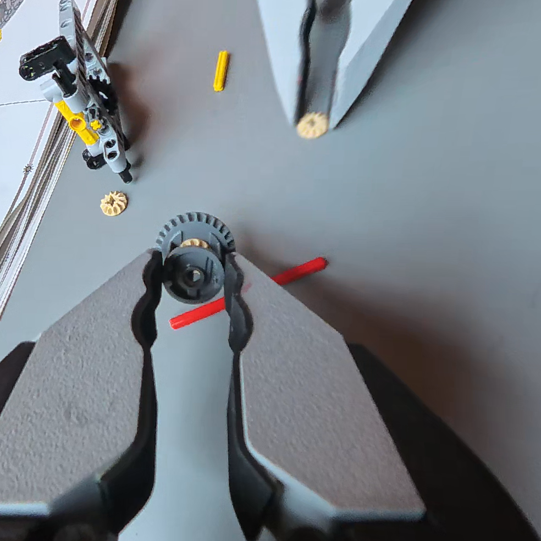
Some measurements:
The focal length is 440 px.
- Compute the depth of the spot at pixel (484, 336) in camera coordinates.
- 158 mm
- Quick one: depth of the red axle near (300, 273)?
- 171 mm
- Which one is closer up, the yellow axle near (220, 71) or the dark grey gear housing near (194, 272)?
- the dark grey gear housing
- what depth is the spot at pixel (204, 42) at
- 239 mm
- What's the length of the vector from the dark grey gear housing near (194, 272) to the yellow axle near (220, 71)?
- 128 mm
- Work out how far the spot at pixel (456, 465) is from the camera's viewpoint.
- 74 mm
